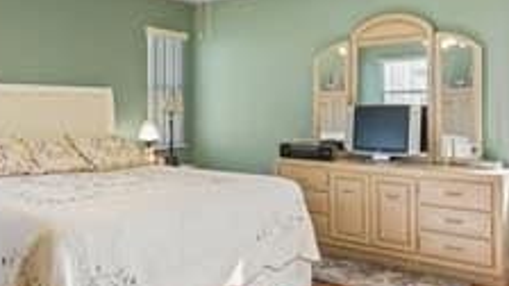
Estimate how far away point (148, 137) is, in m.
5.207
